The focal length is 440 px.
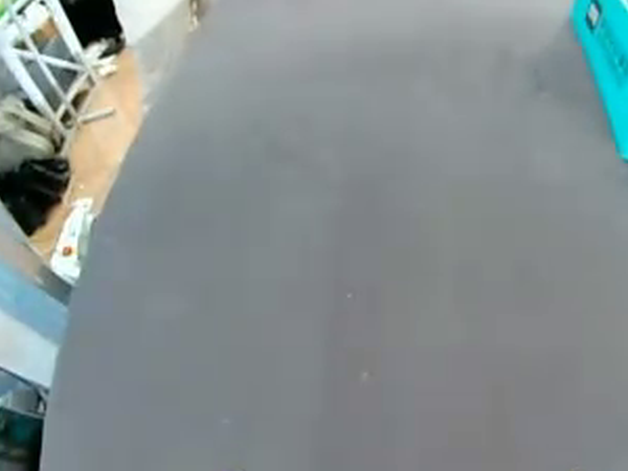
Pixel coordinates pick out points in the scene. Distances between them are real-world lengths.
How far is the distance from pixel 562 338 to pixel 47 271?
89.9 cm

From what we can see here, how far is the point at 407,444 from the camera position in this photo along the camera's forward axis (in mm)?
326

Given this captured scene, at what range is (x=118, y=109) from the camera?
1.940 metres

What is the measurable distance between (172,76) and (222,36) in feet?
0.367

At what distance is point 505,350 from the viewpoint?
35.3 centimetres

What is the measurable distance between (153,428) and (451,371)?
28.3cm

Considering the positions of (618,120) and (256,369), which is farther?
(618,120)

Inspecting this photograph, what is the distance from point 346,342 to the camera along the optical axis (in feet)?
1.254

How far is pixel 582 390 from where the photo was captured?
1.047ft

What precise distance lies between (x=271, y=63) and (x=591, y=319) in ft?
1.763

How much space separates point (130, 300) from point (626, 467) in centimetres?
52.0

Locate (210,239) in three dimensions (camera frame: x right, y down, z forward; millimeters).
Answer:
(-112, 1, 467)

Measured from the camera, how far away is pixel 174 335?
41.6 cm

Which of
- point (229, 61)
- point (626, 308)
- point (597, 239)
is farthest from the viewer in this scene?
point (229, 61)

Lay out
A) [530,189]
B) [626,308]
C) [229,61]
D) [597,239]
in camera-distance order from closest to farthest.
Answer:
[626,308] < [597,239] < [530,189] < [229,61]

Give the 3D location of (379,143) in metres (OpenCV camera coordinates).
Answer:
(0.072, -0.108, 0.500)

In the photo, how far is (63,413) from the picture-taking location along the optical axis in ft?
1.295

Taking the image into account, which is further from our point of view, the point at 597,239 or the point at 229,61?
the point at 229,61

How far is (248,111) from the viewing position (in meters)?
0.566

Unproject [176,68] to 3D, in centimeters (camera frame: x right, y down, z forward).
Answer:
(-23.1, -27.8, 66.3)

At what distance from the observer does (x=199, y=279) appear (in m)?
0.444

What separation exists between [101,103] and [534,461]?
2325 millimetres
